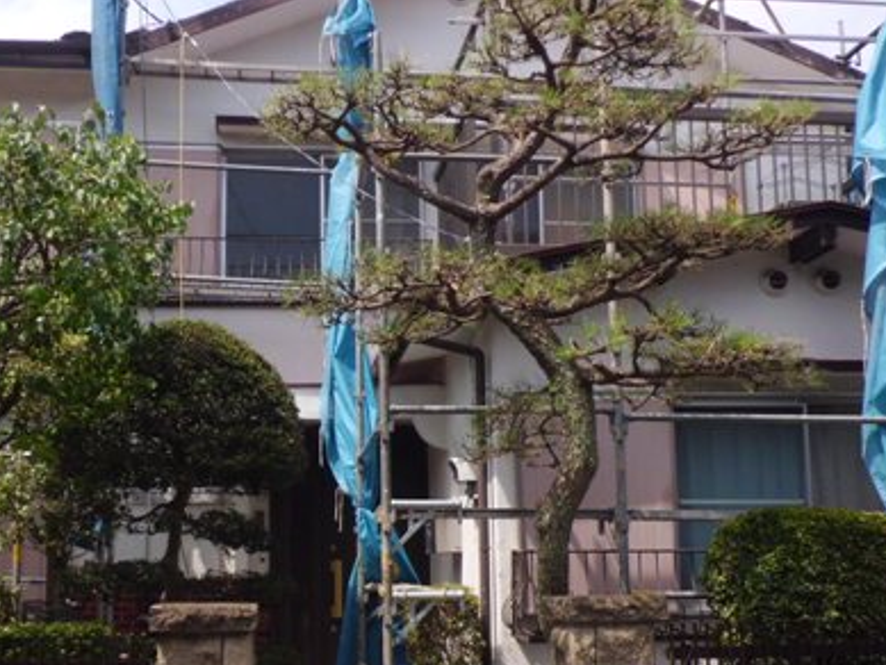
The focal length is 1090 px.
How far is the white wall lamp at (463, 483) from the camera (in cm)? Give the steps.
Endpoints: (458, 456), (473, 504)
Actual size ≈ 29.4 cm
Size in the image = √((473 − 458)² + (504 − 456)²) = 50 px
Distance from the camera = focal length × actual size / size in the image = 1090 × 29.4 / 50 = 640.9 cm
